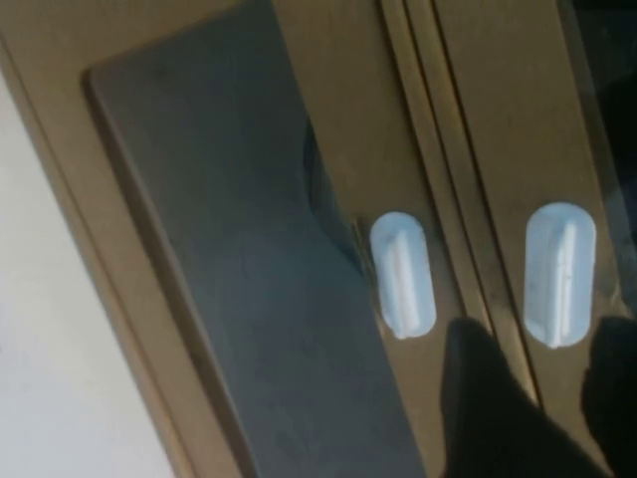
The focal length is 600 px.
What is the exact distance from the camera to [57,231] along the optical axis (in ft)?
0.745

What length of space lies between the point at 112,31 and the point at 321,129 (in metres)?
0.077

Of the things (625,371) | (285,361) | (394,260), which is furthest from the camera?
(285,361)

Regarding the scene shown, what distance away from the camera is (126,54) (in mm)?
194

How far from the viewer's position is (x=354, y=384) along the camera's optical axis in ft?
0.666

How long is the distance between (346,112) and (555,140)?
0.056 meters

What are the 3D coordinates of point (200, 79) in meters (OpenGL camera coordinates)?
(-0.034, 0.052, -0.187)

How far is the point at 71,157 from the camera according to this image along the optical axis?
217 mm

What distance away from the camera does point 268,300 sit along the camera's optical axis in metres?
0.206

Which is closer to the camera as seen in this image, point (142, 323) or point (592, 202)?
point (592, 202)

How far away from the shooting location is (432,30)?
15.3cm

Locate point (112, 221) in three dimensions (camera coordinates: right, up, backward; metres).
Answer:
(-0.072, 0.009, -0.219)

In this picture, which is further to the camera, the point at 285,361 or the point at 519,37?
the point at 285,361

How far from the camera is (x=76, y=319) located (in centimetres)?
22.6

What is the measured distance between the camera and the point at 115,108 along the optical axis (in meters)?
0.203

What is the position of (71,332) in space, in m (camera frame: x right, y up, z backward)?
(-0.088, -0.032, -0.224)

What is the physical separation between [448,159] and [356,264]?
0.145ft

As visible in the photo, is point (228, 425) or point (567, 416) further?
point (228, 425)

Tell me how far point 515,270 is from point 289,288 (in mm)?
73

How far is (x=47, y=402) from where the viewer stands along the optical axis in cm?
20.8

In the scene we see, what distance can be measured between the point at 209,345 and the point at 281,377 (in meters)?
0.030

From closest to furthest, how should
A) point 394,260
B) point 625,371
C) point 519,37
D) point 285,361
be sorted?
point 625,371, point 519,37, point 394,260, point 285,361

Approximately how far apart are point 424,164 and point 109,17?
0.110 meters
